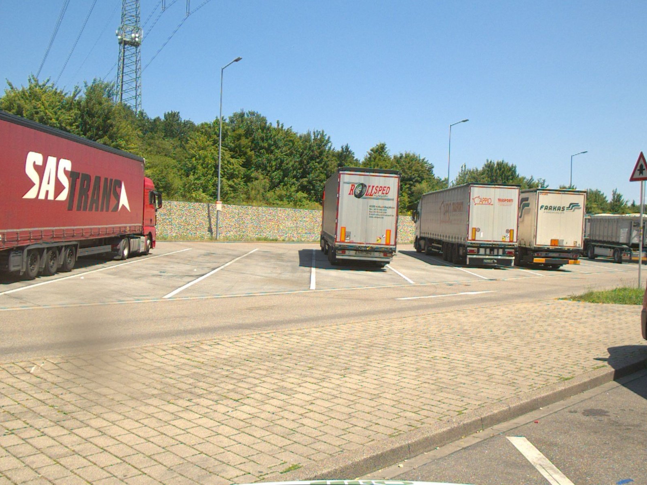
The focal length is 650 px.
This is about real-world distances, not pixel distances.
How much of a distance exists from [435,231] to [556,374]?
33.5m

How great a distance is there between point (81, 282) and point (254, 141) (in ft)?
133

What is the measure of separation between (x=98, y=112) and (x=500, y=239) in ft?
92.8

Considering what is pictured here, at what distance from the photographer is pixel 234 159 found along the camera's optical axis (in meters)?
54.3

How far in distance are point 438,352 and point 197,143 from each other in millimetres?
49849

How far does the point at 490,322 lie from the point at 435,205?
98.6 feet

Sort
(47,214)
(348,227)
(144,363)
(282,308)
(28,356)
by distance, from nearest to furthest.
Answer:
(144,363)
(28,356)
(282,308)
(47,214)
(348,227)

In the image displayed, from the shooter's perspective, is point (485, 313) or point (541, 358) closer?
point (541, 358)

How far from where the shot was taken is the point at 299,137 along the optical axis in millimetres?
61973

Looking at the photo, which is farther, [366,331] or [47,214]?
[47,214]

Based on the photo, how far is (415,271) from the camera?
27739 mm

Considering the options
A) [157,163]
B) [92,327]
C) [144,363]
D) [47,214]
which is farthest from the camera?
[157,163]

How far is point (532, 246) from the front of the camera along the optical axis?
33.3 metres

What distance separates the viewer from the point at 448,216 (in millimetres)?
36455

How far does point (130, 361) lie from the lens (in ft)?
23.1

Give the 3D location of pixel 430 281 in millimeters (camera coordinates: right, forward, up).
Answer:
(3825, 23255, -1341)

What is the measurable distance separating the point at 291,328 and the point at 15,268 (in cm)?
1027

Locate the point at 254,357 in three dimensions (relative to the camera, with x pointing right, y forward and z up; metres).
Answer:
(-0.78, 7.36, -1.23)

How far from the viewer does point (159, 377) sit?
20.9 feet

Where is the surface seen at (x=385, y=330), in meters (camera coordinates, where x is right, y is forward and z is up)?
(0.92, 9.71, -1.24)

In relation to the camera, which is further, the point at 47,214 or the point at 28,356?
the point at 47,214

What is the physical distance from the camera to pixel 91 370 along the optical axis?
21.6 ft

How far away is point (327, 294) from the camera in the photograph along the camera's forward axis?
17.4 metres
